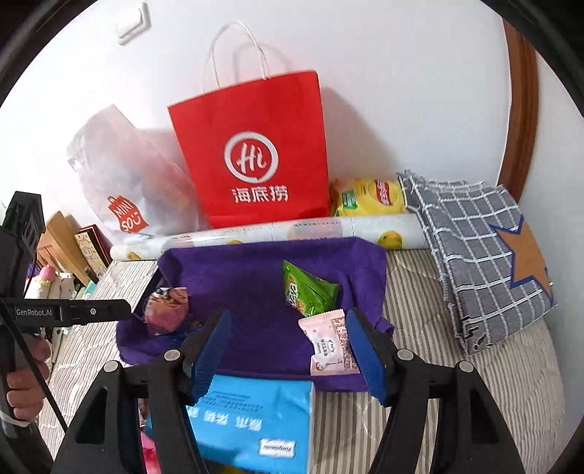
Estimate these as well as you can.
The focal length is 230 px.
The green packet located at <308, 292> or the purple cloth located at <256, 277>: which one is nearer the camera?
The green packet is closer.
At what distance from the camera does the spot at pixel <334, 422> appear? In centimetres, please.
I'd estimate 17.8 centimetres.
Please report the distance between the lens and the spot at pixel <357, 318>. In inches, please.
4.0 inches from the camera.
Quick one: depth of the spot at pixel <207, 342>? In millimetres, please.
The spot at pixel <207, 342> sits about 83 millimetres away.
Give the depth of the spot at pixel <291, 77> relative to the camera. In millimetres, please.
The depth is 216 millimetres.
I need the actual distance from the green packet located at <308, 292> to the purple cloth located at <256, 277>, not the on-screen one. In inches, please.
Close to 4.4 inches.
